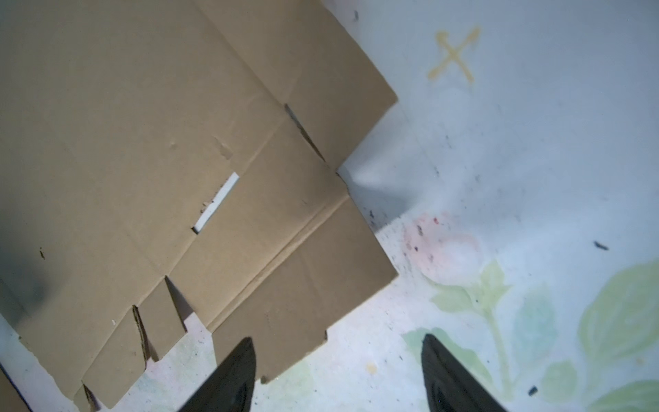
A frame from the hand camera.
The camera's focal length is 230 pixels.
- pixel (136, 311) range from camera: 21 centimeters
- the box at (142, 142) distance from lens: 17 centimeters
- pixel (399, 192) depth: 13 centimeters
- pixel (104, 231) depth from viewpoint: 20 centimeters
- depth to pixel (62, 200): 21 centimeters
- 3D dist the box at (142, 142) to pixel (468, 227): 22 centimeters
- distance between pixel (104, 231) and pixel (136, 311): 7 centimeters
